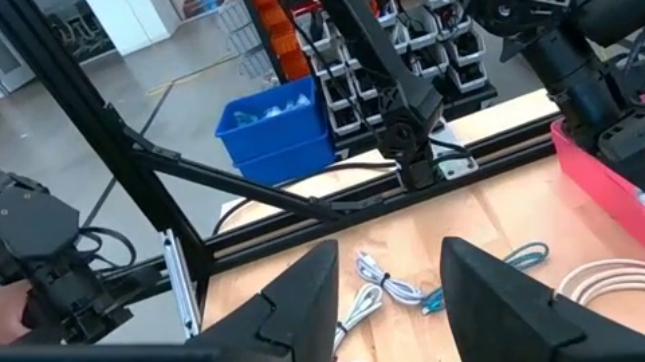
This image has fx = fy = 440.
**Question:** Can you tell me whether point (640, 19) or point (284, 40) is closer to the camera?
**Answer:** point (640, 19)

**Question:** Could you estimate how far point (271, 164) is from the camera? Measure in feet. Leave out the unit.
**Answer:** 7.8

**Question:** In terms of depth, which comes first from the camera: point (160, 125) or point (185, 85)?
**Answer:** point (160, 125)

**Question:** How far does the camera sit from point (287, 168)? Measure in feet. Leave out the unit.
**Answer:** 7.9

